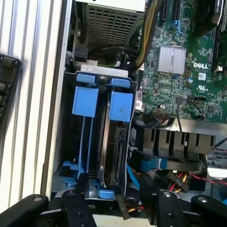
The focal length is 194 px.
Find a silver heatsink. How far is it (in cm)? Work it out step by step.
Pixel: (172, 60)
Edge pixels: (170, 72), (173, 46)
Apparent size = √((173 − 170)² + (72 − 46)²) = 26 px
Real size ≈ 4.5 cm
Depth = focal length × real size / apparent size = 194 × 4.5 / 26 = 33.6 cm
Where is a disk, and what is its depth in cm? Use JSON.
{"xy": [113, 152], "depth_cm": 19.0}
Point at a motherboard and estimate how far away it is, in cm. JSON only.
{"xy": [198, 73], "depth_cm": 33.0}
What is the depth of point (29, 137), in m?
0.336
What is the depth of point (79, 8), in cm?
18.0
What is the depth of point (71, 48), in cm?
19.2
